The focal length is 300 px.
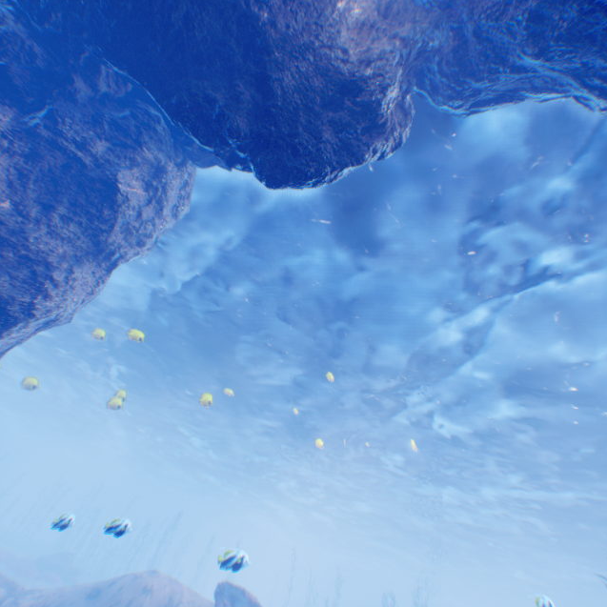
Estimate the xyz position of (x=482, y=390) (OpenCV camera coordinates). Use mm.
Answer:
(7979, 3856, 13572)

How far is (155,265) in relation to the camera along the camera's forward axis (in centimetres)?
1371

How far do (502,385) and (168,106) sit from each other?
15.0m

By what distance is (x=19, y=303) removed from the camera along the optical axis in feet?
21.3

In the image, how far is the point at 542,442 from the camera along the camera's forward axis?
49.6 ft

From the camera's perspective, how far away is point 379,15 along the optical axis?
4.65m

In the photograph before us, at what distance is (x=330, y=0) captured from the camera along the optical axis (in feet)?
14.7

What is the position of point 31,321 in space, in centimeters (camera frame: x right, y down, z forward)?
(-603, 40, 678)

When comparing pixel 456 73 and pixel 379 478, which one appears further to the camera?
pixel 379 478

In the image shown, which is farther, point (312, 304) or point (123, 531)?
point (312, 304)

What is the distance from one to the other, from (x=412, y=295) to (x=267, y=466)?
27.2 m

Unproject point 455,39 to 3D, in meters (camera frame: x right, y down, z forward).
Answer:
(2.54, -4.39, 5.06)

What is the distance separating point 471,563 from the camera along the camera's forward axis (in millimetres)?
36027

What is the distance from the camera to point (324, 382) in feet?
55.0

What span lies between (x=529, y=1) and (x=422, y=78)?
2.11 m

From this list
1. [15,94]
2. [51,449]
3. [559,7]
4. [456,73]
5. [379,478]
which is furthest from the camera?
[51,449]

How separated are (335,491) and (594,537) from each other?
64.1ft

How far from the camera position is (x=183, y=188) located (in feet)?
29.0

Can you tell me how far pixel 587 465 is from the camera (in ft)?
50.6

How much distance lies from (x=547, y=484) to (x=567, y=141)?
65.4 ft

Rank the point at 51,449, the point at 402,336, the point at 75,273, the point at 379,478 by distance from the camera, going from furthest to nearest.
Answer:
the point at 51,449 > the point at 379,478 > the point at 402,336 > the point at 75,273

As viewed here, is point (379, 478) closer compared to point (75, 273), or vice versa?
point (75, 273)

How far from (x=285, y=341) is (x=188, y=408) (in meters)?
15.2
